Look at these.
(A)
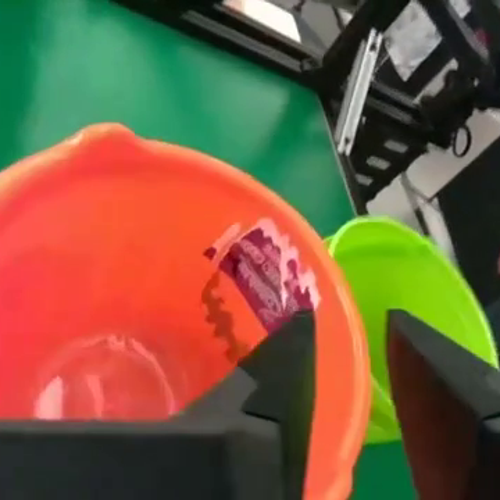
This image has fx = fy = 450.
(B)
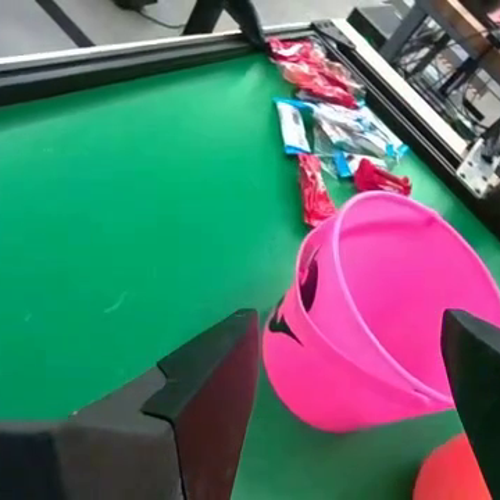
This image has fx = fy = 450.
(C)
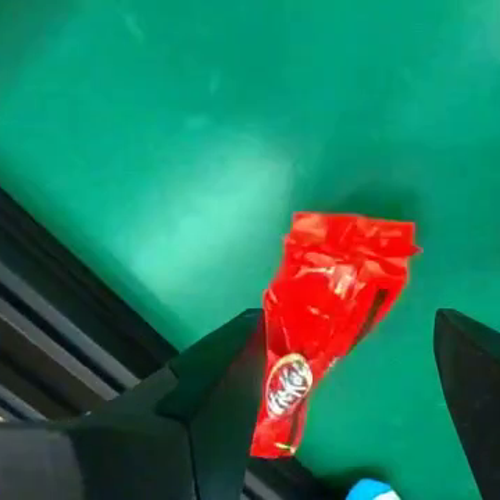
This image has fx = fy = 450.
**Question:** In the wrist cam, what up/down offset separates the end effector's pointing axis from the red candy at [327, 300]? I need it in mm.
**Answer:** You need 10 mm up.

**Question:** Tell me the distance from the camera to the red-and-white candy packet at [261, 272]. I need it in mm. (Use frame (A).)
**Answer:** Roughly 248 mm.

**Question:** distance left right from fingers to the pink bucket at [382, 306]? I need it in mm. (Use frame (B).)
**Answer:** Close to 45 mm to the right.

